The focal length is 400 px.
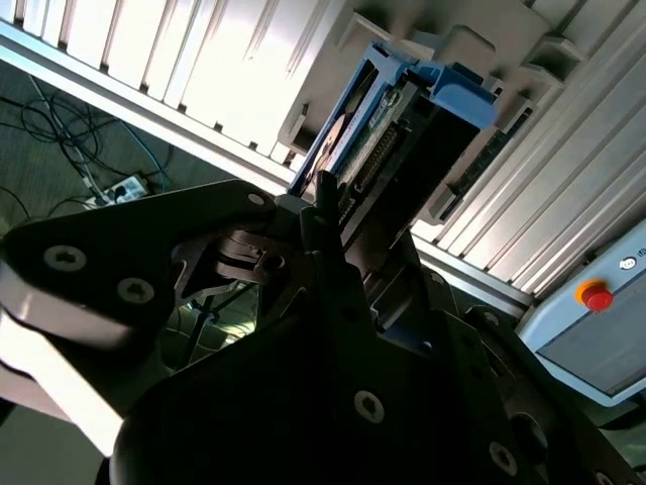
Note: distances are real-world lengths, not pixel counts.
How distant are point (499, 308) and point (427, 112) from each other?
47.7cm

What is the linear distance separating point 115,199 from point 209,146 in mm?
1091

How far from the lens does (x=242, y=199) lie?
109mm

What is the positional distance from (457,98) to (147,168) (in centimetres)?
138.3

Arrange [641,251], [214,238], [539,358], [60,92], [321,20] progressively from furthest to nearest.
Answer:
[60,92] > [539,358] > [641,251] > [321,20] > [214,238]

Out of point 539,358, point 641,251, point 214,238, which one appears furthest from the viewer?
point 539,358

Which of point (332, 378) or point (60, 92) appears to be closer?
point (332, 378)

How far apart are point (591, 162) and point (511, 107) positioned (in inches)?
4.99

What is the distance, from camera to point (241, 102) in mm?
401

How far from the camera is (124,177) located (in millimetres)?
1343

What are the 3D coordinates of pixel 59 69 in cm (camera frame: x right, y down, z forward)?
(-25.6, -16.7, 38.5)

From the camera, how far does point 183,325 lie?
1641 millimetres

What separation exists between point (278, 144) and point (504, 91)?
9.03 inches

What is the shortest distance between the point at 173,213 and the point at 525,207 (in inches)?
17.86

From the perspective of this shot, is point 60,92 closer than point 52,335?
No

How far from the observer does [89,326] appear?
0.213 feet

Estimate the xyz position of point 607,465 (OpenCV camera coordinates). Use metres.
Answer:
(0.062, 0.049, 0.086)

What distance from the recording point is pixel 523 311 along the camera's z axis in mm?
534

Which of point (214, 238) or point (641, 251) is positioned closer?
point (214, 238)

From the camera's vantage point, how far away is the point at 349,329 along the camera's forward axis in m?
0.08

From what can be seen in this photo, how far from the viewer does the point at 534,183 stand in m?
0.44

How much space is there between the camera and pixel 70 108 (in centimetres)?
122.9

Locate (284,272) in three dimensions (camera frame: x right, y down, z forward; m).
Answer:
(-0.011, 0.009, 0.116)
